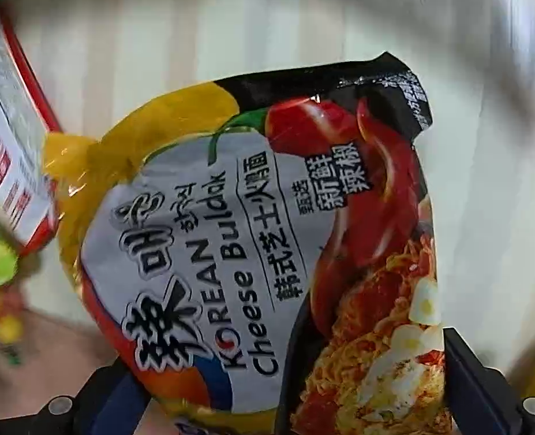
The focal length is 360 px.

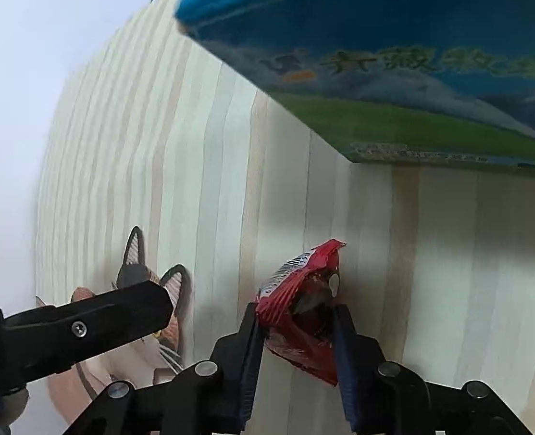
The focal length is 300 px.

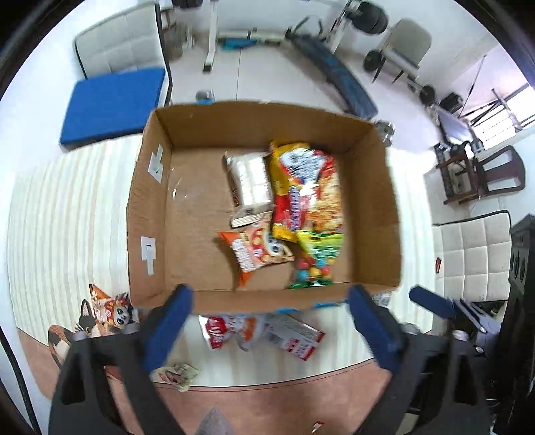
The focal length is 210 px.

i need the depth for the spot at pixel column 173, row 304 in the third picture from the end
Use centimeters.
The spot at pixel column 173, row 304 in the third picture from the end lies at roughly 8 cm from the camera.
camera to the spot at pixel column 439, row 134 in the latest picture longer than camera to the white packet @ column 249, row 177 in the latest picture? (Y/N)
Y.
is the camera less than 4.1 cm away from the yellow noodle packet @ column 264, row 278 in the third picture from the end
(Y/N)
N.
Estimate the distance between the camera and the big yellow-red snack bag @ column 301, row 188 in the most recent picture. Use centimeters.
From where the picture was taken, the big yellow-red snack bag @ column 301, row 188 in the most recent picture is about 28 cm away.
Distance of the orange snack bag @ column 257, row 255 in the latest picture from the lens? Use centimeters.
Along the camera's viewing axis, the orange snack bag @ column 257, row 255 in the latest picture is 27 cm out.
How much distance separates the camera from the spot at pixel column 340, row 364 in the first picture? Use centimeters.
Looking through the camera, the spot at pixel column 340, row 364 in the first picture is about 8 cm away.
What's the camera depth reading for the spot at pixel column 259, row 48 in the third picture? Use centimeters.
The depth of the spot at pixel column 259, row 48 in the third picture is 108 cm.
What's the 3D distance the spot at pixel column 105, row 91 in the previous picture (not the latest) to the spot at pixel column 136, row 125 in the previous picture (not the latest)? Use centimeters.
Measured in 3D, the distance from the spot at pixel column 105, row 91 in the previous picture (not the latest) to the spot at pixel column 136, row 125 in the previous picture (not the latest) is 13 cm.
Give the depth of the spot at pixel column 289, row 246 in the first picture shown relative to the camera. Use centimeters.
The spot at pixel column 289, row 246 in the first picture shown sits 7 cm from the camera.
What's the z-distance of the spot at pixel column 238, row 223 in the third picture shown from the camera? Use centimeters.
Relative to the camera, the spot at pixel column 238, row 223 in the third picture shown sits at a depth of 28 cm.
